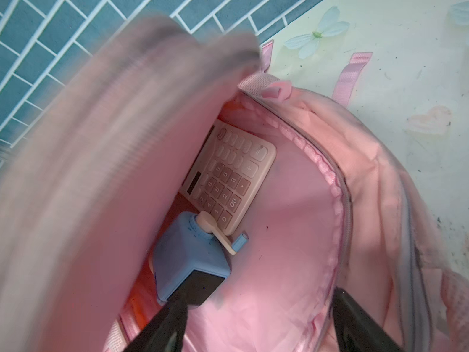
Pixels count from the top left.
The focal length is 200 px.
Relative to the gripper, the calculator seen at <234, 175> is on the left.
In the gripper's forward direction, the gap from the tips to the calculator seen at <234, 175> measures 0.13 m.
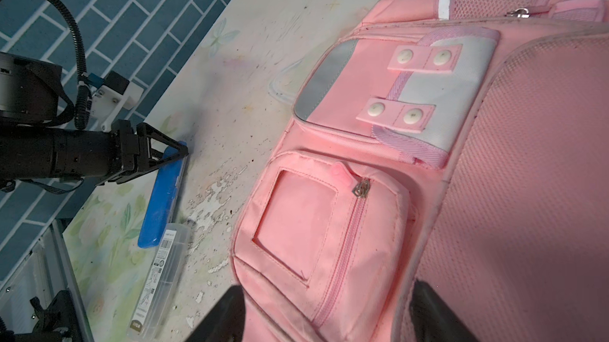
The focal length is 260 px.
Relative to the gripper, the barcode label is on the left.
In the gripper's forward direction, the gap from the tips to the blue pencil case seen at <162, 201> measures 0.25 m.
